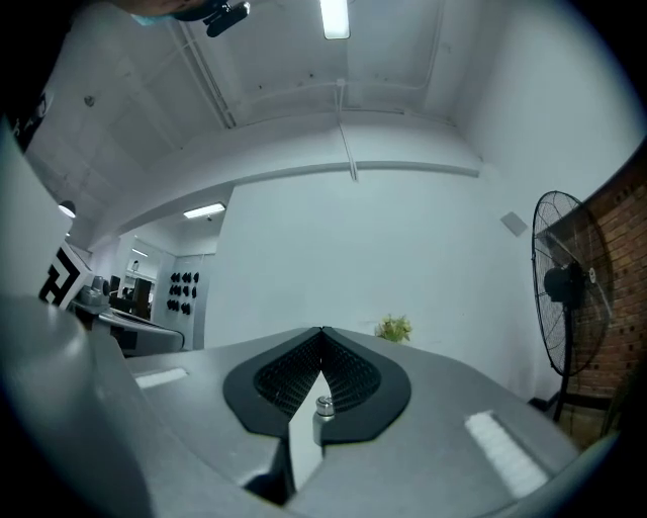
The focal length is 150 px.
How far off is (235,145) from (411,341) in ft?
7.657

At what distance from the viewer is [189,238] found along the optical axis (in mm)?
3201

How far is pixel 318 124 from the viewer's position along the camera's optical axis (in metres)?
1.302

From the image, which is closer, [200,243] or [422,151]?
[422,151]

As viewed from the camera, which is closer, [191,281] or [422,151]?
[422,151]

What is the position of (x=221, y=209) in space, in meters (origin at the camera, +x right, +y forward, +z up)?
(-2.002, 2.630, 0.897)

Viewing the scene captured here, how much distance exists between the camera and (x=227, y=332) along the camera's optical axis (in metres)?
0.749

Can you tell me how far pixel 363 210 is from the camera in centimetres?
93.5

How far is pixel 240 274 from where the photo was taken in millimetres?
867

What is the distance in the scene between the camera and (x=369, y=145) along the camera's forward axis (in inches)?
43.38

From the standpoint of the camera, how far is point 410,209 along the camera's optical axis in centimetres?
90.5

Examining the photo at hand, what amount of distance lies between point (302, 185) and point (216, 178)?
88.1 centimetres

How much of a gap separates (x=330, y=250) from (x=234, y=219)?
762 mm

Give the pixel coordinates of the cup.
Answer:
(324, 408)

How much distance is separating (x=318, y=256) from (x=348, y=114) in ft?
5.493

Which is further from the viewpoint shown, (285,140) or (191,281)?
(191,281)

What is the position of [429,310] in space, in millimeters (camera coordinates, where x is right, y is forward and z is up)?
(558, 686, -289)

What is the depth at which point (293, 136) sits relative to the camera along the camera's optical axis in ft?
4.144
